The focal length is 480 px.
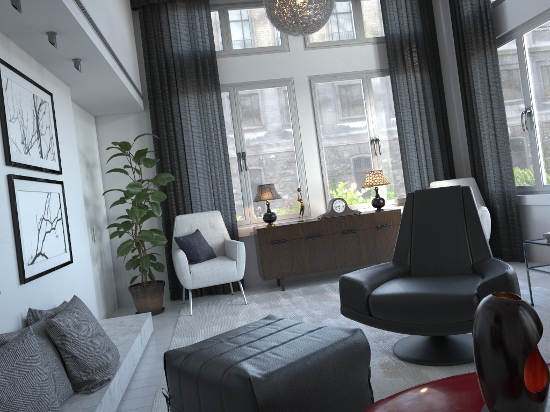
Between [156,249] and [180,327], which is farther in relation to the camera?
[156,249]

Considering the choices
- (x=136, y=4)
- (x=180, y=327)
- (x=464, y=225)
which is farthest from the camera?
(x=136, y=4)

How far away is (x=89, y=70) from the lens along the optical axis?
10.5 ft

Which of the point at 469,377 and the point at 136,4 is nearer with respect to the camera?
the point at 469,377

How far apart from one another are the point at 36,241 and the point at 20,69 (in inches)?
37.1

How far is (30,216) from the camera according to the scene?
2.42 m

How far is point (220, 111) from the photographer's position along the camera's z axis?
4.70 meters

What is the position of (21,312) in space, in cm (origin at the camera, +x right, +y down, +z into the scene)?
(-118, 58, 221)

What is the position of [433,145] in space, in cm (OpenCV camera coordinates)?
(165, -43, 497)

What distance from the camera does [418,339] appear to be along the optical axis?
97.2 inches

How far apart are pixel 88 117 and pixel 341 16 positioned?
2.79 meters

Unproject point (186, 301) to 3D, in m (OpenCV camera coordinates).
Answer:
(-0.84, 1.09, 4.54)

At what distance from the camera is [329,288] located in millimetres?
4259

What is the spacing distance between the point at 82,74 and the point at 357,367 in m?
2.66

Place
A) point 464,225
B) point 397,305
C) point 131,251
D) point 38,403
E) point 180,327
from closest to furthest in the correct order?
point 38,403
point 397,305
point 464,225
point 180,327
point 131,251

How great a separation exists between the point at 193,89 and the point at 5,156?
8.53ft

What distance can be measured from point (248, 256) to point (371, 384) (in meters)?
2.81

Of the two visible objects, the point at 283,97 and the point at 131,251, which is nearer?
the point at 131,251

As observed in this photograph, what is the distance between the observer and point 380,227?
4.52m

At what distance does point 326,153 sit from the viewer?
197 inches

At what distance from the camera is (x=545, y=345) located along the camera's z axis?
7.57 ft

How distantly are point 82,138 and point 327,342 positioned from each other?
3.25m

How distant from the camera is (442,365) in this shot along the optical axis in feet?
7.28
